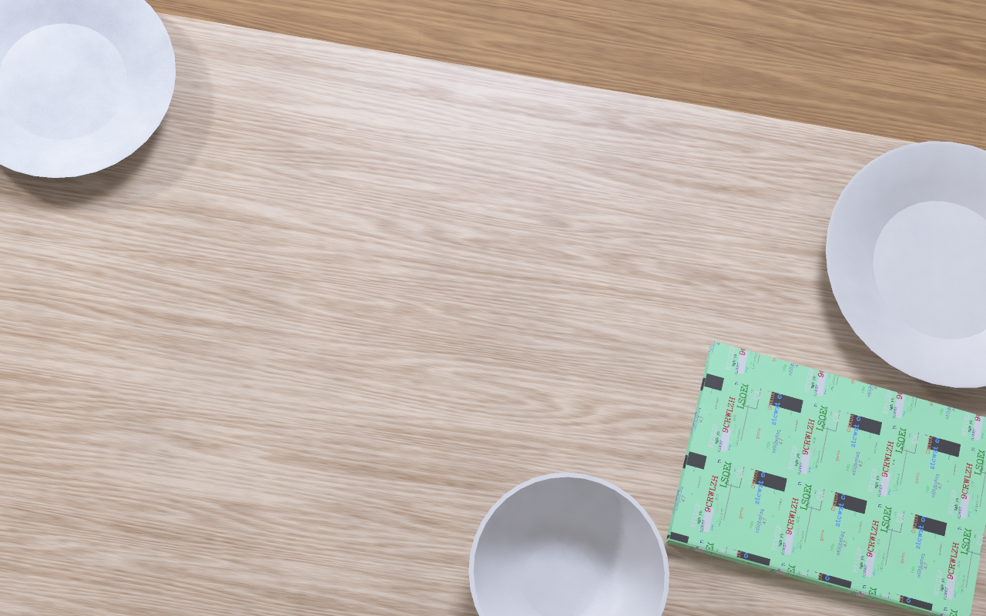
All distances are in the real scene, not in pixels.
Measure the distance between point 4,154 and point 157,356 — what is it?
0.171m

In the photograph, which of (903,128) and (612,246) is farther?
(903,128)

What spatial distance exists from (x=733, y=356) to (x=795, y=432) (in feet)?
0.216

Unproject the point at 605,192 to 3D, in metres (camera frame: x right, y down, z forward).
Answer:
(0.079, -0.081, 1.241)

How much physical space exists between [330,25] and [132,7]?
2.435ft

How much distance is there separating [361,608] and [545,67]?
0.960m

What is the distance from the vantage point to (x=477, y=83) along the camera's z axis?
4.114 feet

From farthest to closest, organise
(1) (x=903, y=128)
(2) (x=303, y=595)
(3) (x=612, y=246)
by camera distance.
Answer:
(1) (x=903, y=128) → (3) (x=612, y=246) → (2) (x=303, y=595)

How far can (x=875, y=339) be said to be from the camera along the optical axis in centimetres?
121.2

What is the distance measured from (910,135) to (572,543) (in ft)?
3.265

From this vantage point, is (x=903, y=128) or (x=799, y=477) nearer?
(x=799, y=477)

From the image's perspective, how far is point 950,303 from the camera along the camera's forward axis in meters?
1.241

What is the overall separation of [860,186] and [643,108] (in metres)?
0.163

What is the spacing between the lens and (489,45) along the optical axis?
196.8cm

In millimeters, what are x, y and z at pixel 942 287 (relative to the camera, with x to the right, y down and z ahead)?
(317, -14, 1244)

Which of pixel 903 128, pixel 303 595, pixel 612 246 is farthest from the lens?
pixel 903 128

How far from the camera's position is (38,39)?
1.222 metres

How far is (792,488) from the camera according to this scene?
118.1cm

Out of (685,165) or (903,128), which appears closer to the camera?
(685,165)

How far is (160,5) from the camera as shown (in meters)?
1.937

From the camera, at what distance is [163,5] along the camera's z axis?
6.356ft

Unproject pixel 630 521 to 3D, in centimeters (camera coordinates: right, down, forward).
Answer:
(8.9, 13.9, 114.5)

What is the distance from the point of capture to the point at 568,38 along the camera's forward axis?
1981 millimetres
